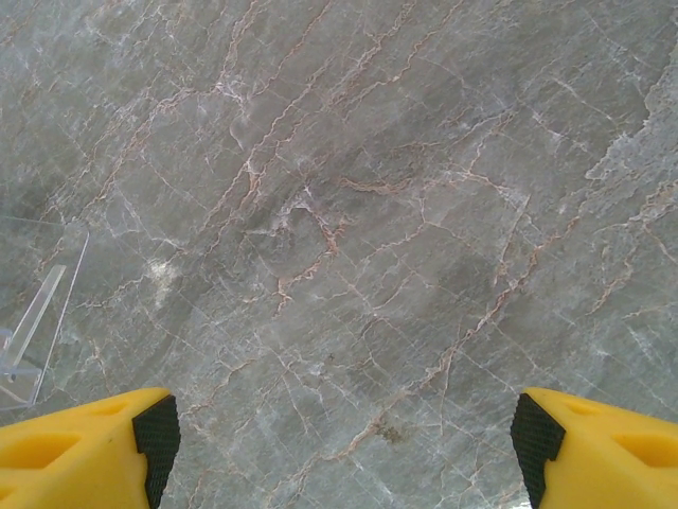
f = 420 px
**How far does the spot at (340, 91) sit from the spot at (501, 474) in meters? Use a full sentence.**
Measured in 3D, the distance from the spot at (501, 474) to the spot at (340, 91) is 0.17 metres.

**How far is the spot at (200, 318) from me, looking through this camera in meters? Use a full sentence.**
The camera sees the spot at (200, 318) at a depth of 0.19 metres.

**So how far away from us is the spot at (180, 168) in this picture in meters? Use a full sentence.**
The spot at (180, 168) is at a depth of 0.20 metres.

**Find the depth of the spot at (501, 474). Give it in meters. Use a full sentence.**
The camera sees the spot at (501, 474) at a depth of 0.15 metres.

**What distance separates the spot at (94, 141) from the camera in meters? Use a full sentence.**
In this image, the depth of the spot at (94, 141) is roughly 0.22 metres.

